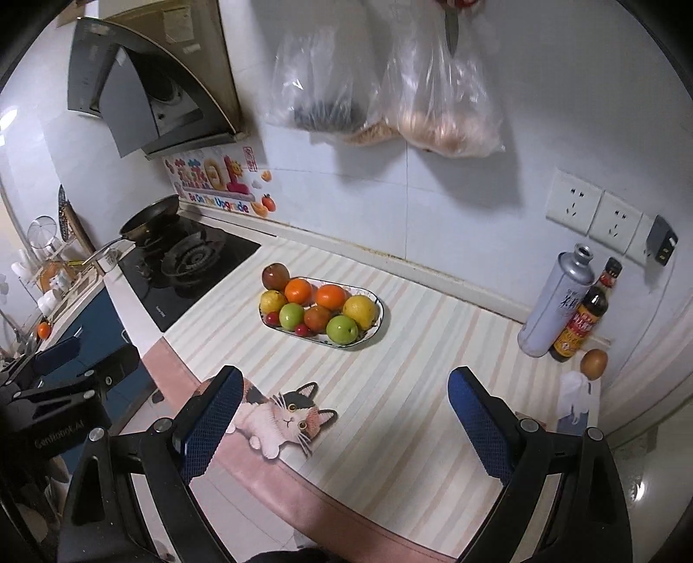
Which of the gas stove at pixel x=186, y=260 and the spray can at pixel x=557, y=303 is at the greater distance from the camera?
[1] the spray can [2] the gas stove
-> [2] the gas stove
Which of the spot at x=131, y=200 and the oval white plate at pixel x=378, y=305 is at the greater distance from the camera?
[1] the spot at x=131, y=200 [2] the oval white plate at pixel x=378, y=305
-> [1] the spot at x=131, y=200
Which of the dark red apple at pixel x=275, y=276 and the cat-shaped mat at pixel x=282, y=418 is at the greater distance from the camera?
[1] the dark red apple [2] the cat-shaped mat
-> [1] the dark red apple
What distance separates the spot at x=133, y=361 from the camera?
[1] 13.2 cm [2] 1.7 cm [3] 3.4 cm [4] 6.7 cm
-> [1] 13.2 cm
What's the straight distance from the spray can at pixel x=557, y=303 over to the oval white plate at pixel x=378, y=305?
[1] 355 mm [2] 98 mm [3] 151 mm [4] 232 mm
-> [1] 355 mm
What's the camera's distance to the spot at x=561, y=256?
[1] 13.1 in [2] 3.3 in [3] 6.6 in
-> [1] 13.1 in
